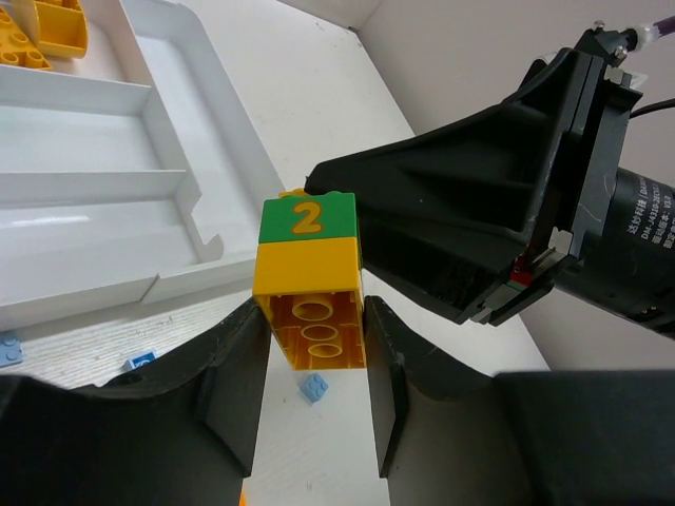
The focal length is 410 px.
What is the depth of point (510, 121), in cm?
16.1
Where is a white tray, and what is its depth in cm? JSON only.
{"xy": [139, 176], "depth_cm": 28.3}
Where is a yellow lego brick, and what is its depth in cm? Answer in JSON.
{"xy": [308, 279], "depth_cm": 11.7}
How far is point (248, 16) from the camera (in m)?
0.535
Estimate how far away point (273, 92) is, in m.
0.489
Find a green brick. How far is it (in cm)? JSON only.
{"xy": [289, 213], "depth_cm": 13.2}
